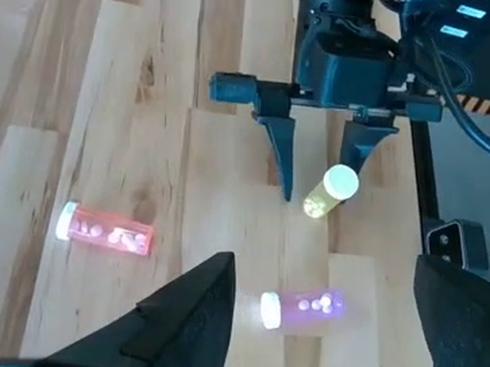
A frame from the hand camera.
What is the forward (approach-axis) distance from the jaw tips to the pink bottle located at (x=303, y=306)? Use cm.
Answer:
around 20.9 centimeters
